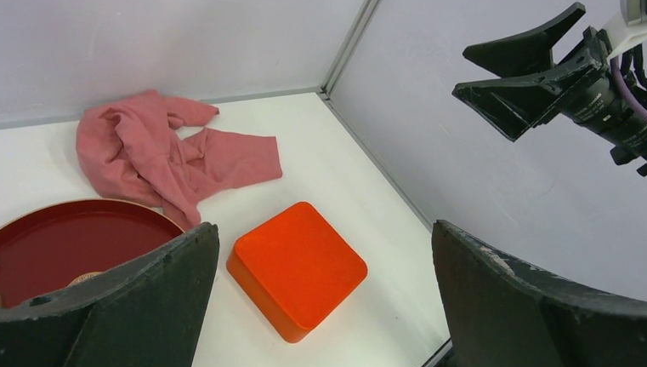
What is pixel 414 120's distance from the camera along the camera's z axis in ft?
3.098

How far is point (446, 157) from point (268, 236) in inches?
20.17

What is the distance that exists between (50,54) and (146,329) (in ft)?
2.273

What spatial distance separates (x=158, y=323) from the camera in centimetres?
9.6

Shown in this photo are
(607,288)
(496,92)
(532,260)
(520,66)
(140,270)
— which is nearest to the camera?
(140,270)

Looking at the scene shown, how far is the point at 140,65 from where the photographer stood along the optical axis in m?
0.708

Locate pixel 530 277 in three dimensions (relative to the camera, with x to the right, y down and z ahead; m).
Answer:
(0.050, 0.022, 0.087)

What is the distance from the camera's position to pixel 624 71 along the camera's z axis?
1.132 ft

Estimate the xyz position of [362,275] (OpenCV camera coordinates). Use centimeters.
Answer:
(6.9, 16.1, 64.6)

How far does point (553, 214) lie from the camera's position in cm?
75.8

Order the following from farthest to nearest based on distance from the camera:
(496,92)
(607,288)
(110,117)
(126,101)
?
(607,288) → (126,101) → (110,117) → (496,92)

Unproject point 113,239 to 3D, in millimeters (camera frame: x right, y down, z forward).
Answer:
(-328, 88, 576)

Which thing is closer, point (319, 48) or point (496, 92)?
point (496, 92)

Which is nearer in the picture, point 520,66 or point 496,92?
point 496,92

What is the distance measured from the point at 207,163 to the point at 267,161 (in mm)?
133

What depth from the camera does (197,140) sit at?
0.746 metres

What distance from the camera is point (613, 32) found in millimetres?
332

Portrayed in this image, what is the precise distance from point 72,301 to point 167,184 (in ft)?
1.922

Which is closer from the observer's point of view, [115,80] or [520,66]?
[520,66]

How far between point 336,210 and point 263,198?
163 millimetres

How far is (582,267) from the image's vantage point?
745 mm

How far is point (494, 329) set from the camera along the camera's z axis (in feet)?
0.305

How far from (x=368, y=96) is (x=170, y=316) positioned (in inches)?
38.83
